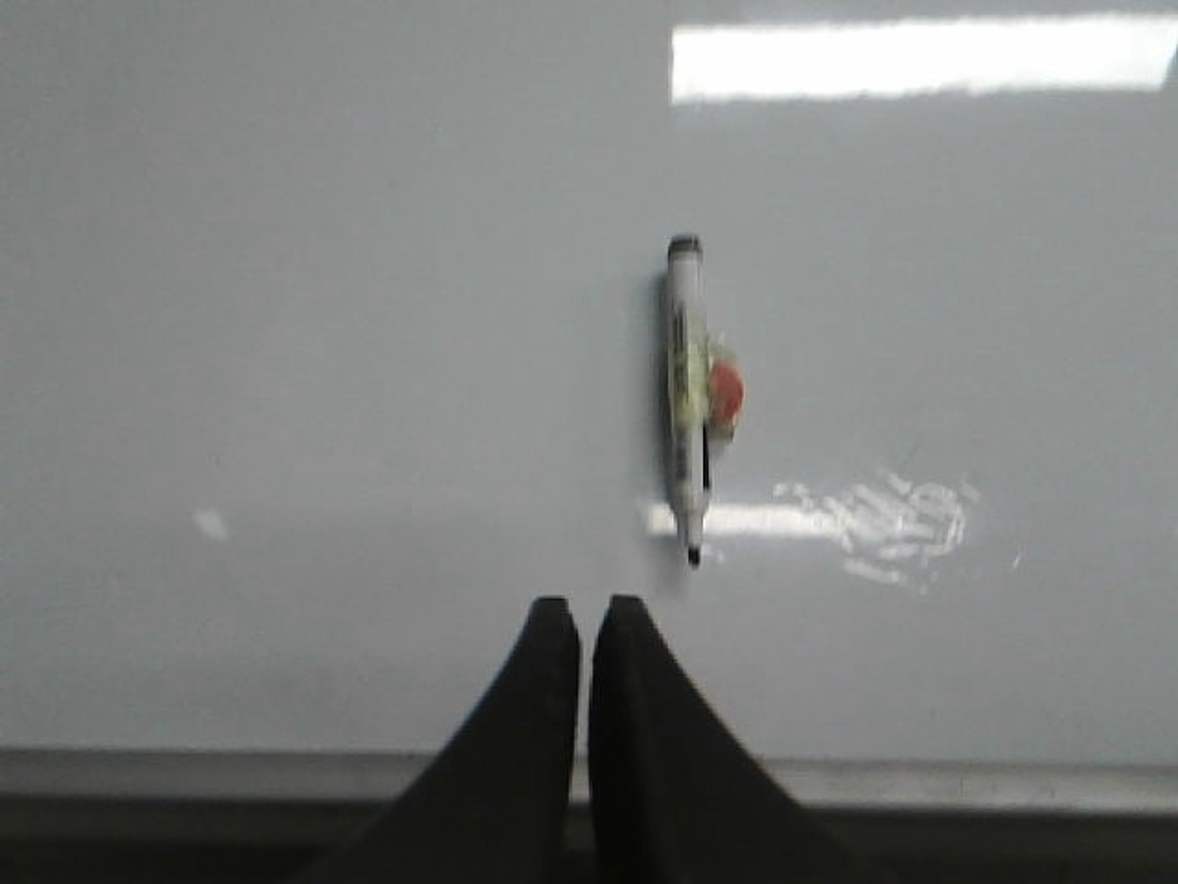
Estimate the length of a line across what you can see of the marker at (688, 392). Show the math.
Physical size ~ 13.3 cm
Opposite edges: (684, 236), (693, 565)
Size in pixels = sqrt((693 - 684)**2 + (565 - 236)**2) = 329 px
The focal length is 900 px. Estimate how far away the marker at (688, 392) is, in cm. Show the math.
Distance from the camera = focal length * physical size / size in pixels = 900 * 13.3 / 329 = 36.4 cm
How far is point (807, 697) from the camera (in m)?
0.362
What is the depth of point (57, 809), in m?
0.362
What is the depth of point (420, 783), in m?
0.074
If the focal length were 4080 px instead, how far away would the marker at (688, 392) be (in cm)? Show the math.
Distance from the camera = focal length * physical size / size in pixels = 4080 * 13.3 / 329 = 164.9 cm
